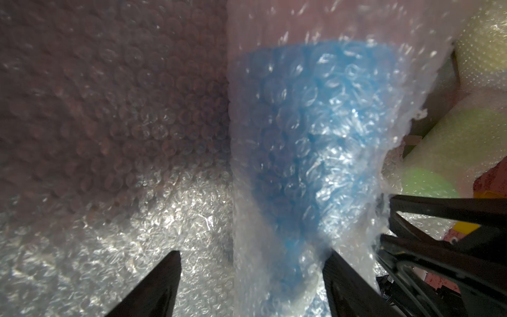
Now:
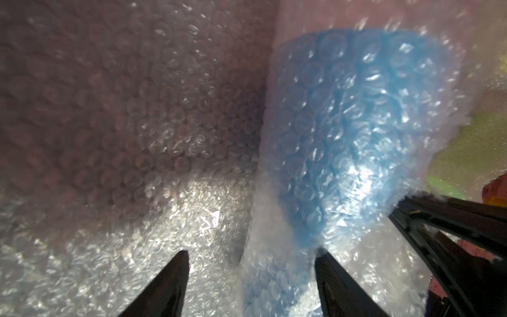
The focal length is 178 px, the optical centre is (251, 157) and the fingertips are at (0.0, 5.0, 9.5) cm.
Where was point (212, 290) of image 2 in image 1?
[216, 287]
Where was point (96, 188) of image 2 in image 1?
[88, 177]
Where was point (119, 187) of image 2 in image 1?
[110, 175]
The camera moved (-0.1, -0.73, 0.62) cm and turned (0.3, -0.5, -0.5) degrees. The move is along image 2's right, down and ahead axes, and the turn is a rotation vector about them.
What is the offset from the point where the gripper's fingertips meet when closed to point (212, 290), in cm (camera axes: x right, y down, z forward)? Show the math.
Same point in image 1: (216, 287)
Lens distortion: small
Without the rotation = (216, 287) rotated by (-0.3, 0.5, 0.5) degrees = (216, 288)
Parallax in x = 216 - 212 = 4 px, too small to triangulate
Depth by eye: about 15.4 cm
Right of the camera: about -3.3 cm
Down from the camera: about 10.8 cm
Offset = (right, down, depth) - fingertips = (-3.3, 10.8, 15.4) - (0.0, 5.0, 9.5) = (-3.3, 5.8, 5.9) cm
Between the fingers? no
